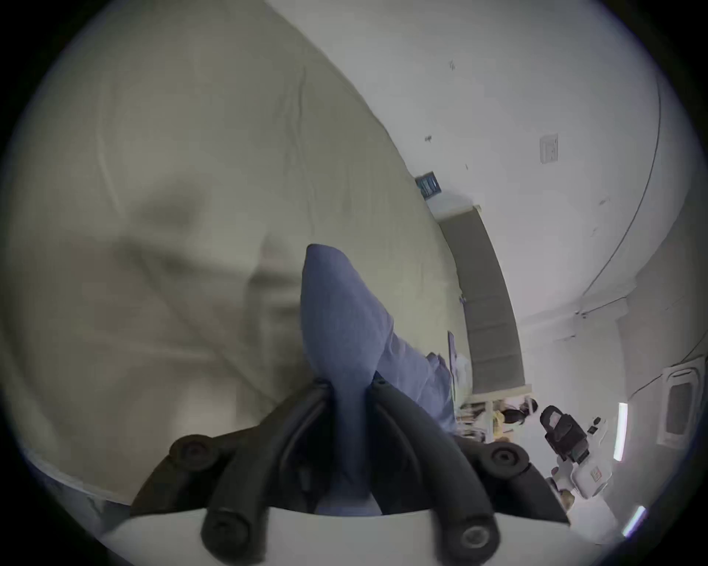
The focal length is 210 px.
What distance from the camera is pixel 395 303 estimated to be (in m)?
0.332

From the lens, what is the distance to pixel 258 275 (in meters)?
0.138

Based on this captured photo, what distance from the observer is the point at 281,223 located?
16.6 cm

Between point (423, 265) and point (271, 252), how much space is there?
0.505 m

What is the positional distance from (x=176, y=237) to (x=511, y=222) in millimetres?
1962

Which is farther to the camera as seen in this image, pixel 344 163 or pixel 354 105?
pixel 354 105

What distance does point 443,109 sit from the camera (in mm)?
736

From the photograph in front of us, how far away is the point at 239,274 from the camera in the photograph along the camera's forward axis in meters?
0.125

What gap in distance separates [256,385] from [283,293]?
0.070 meters

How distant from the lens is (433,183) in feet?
3.829

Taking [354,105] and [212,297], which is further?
[354,105]

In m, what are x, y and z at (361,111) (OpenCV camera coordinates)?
(0.025, -0.584, 0.548)

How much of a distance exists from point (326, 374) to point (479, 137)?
1.333 m

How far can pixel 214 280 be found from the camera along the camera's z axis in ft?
0.359

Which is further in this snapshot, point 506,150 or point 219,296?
point 506,150

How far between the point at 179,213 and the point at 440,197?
1.457 m

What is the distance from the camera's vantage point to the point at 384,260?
0.332 m

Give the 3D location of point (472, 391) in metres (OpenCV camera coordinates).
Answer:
(0.566, 0.517, 0.817)

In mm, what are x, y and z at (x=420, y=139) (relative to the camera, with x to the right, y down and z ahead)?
(354, -772, 912)

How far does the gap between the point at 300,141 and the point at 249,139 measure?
8.3cm

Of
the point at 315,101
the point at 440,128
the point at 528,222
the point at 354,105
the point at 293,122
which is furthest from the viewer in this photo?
the point at 528,222

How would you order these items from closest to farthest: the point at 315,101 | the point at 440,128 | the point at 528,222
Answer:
1. the point at 315,101
2. the point at 440,128
3. the point at 528,222

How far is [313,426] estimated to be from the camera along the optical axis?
0.071m
